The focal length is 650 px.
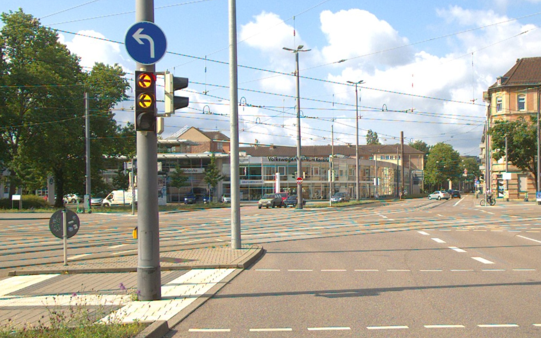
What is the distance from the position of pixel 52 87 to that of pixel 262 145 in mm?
23967

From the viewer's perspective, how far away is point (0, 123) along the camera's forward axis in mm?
64565

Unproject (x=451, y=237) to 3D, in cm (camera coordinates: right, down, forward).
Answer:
(637, 228, 2243)

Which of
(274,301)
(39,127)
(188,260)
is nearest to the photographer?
(274,301)

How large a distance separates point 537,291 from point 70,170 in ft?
230

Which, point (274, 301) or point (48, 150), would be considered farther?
point (48, 150)

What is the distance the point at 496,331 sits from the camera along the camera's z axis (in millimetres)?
7250

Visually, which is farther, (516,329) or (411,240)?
(411,240)

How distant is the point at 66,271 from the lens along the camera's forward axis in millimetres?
13190

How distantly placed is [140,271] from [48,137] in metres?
72.5

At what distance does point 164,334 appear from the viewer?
23.3 feet

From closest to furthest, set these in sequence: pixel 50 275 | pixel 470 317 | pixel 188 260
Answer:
pixel 470 317
pixel 50 275
pixel 188 260

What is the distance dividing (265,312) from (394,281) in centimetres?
384

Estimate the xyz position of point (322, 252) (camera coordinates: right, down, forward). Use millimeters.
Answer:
(1382, 2138, 17227)

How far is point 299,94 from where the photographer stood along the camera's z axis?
5853 cm

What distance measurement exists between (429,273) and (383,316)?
4.88 metres

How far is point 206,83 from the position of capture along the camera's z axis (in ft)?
89.7

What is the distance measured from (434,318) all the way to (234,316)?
99.5 inches

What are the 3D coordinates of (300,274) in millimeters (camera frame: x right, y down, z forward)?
(591, 1964, 12595)

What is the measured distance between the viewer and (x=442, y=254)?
16.8 m

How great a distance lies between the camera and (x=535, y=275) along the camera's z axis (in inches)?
491

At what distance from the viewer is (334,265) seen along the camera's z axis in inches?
559

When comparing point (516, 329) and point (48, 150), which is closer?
point (516, 329)
